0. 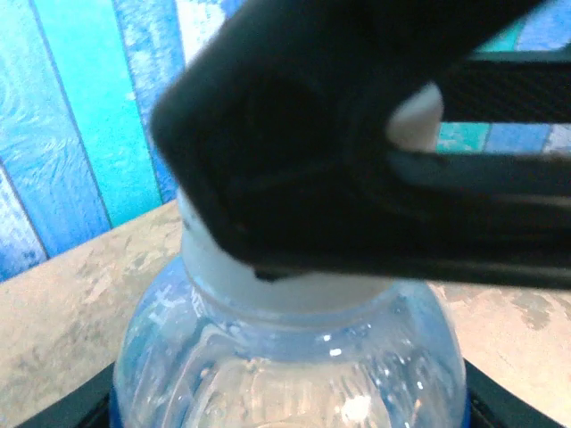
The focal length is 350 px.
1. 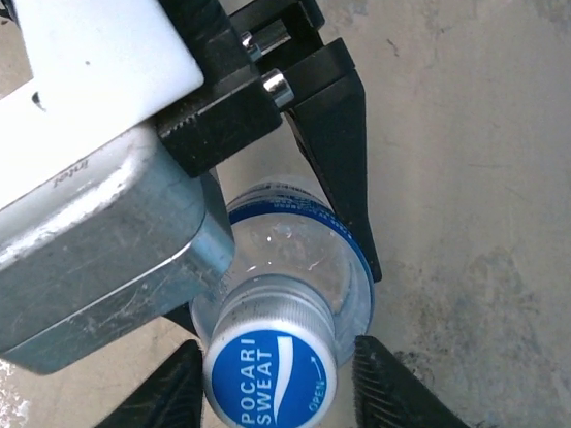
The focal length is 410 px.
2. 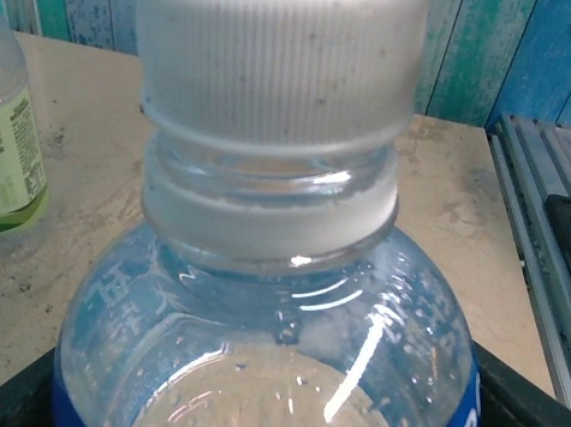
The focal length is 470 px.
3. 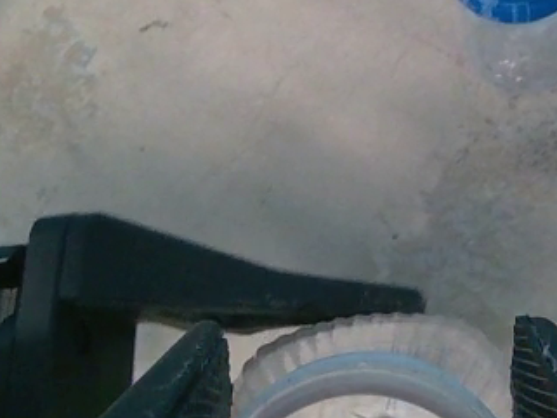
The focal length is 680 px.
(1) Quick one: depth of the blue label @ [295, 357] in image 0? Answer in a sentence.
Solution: The blue label @ [295, 357] in image 0 has a depth from the camera of 65 mm.
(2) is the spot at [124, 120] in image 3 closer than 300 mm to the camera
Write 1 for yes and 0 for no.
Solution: 0
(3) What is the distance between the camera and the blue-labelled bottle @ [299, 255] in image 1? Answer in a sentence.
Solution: Looking through the camera, the blue-labelled bottle @ [299, 255] in image 1 is about 122 mm away.
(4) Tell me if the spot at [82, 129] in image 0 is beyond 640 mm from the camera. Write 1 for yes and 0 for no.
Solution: 0
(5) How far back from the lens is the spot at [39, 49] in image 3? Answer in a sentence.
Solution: Looking through the camera, the spot at [39, 49] in image 3 is about 510 mm away.
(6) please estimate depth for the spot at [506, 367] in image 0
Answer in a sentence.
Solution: The z-distance from the camera to the spot at [506, 367] in image 0 is 336 mm.
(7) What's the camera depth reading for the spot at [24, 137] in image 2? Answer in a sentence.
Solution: As far as I can tell, the spot at [24, 137] in image 2 is 272 mm from the camera.
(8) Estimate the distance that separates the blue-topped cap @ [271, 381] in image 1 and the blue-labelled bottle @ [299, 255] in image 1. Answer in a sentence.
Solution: The segment joining the blue-topped cap @ [271, 381] in image 1 and the blue-labelled bottle @ [299, 255] in image 1 has a length of 46 mm.
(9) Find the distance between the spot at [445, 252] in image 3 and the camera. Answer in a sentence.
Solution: The camera is separated from the spot at [445, 252] in image 3 by 347 mm.
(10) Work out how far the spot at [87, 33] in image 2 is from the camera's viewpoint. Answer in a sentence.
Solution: The estimated depth of the spot at [87, 33] in image 2 from the camera is 708 mm.
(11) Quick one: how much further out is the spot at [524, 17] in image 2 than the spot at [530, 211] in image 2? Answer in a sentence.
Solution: Depth-wise, the spot at [524, 17] in image 2 exceeds the spot at [530, 211] in image 2 by 96 mm.
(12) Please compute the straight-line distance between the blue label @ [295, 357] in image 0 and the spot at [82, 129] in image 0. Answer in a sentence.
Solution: The distance of the blue label @ [295, 357] in image 0 from the spot at [82, 129] in image 0 is about 516 mm.
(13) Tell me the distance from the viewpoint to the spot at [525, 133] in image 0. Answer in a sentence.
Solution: Along the camera's viewing axis, the spot at [525, 133] in image 0 is 541 mm out.
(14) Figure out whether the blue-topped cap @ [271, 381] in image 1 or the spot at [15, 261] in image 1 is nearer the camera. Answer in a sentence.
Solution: Of the spot at [15, 261] in image 1 and the blue-topped cap @ [271, 381] in image 1, the shallower in depth is the spot at [15, 261] in image 1.
